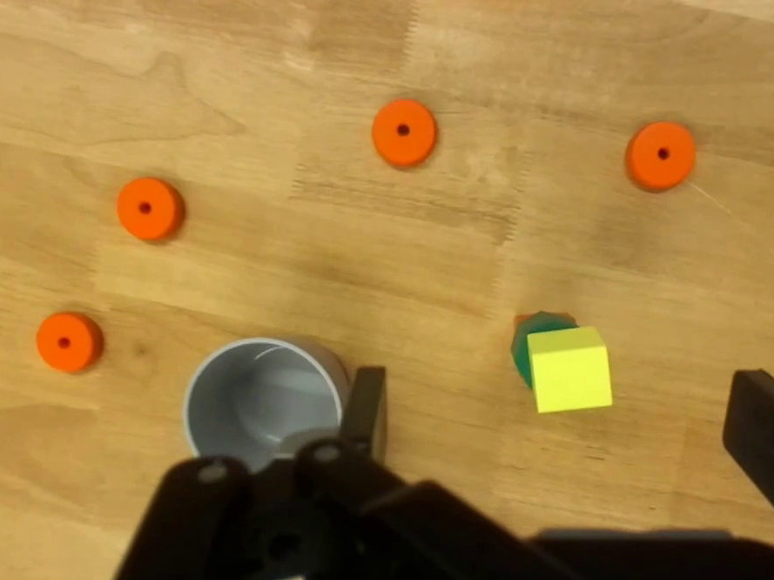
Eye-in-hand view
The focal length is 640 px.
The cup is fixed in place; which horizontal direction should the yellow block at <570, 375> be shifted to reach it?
left

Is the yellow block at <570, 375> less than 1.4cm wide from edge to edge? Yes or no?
no

